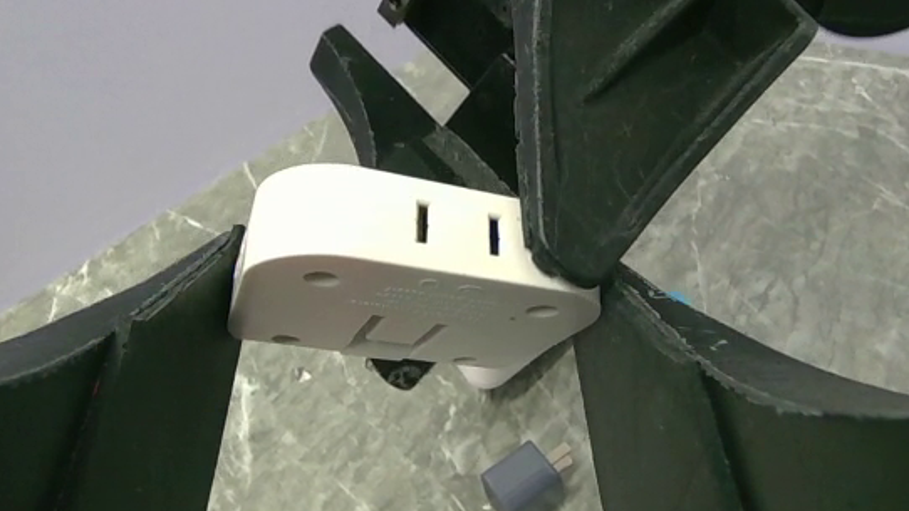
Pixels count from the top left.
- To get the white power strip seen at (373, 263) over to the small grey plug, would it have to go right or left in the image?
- right
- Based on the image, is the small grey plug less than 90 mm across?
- yes
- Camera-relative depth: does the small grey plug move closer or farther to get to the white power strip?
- closer
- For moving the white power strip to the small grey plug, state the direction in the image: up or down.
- down
